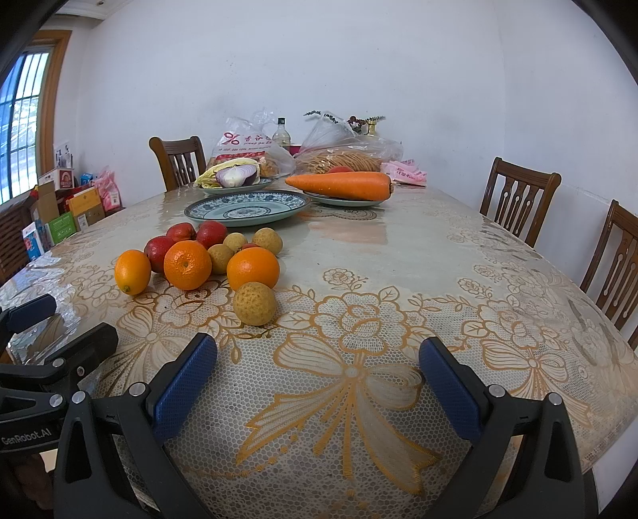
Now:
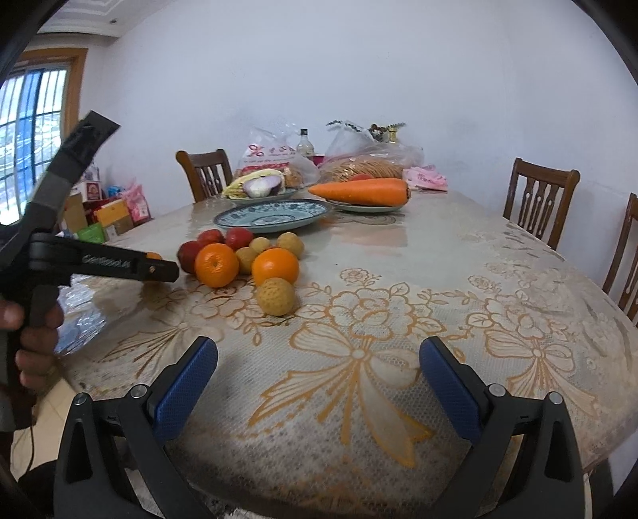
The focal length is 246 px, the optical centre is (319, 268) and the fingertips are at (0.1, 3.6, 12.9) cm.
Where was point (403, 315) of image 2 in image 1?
[396, 324]
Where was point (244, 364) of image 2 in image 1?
[223, 387]
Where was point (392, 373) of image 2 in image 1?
[390, 393]
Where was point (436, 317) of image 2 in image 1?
[430, 326]
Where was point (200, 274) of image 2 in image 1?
[170, 274]
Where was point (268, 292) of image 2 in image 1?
[247, 300]
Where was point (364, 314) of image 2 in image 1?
[353, 323]
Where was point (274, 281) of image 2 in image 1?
[253, 286]
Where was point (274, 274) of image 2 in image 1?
[252, 277]
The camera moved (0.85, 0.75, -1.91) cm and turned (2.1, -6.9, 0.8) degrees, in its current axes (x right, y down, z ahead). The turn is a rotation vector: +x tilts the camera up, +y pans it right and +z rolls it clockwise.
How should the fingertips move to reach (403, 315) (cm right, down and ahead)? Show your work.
In image 1: (396, 324)
Lens distortion: small
Without the rotation = (396, 324) rotated by (-2.1, 6.9, -0.8) degrees = (432, 335)
Parallax in x = 432 - 403 = 29 px
Pixels from centre = 432 - 319 = 113 px
Depth = (focal length × move right - pixels from centre × move ahead) / parallax = (246 × 0.85 - 113 × (-1.91)) / 29 = (209.1 - (-215.83)) / 29 = 424.93 / 29 = 14.7 cm
Right of the camera ≈ 5.3 cm
Down from the camera ≈ 3.0 cm
Offset = (right, down, depth) - fingertips = (5.3, 3.0, 14.7) - (0.1, 3.6, 12.9) = (5.2, -0.6, 1.8) cm
Is that point where the fingertips would close? no
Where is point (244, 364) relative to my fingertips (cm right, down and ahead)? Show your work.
In image 1: (223, 387)
Lens distortion: too large to triangulate
Depth by eye ≈ 11.8 cm
Right of the camera ≈ -4.0 cm
Down from the camera ≈ 5.1 cm
Offset = (right, down, depth) - fingertips = (-4.0, 5.1, 11.8) - (0.1, 3.6, 12.9) = (-4.1, 1.5, -1.1) cm
Is that point where the fingertips would close? maybe
